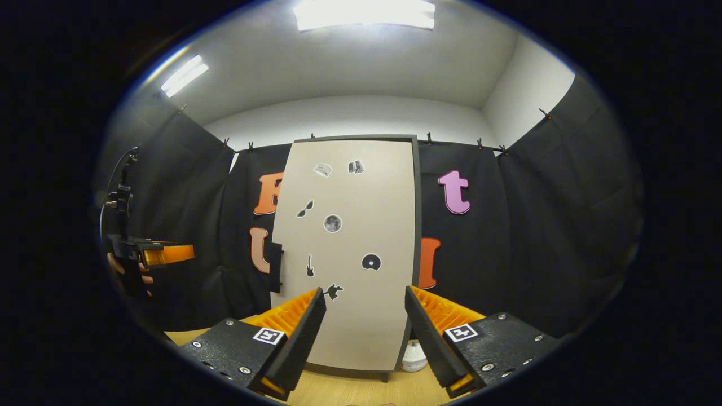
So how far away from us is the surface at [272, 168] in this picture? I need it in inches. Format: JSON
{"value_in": 42.1}
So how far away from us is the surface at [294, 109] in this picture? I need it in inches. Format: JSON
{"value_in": 73.8}
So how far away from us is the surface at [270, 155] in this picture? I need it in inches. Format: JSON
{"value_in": 44.1}
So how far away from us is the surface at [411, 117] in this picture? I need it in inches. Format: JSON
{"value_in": 73.4}
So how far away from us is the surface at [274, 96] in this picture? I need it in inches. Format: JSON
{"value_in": 70.4}
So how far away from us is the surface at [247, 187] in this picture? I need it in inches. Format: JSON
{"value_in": 41.4}
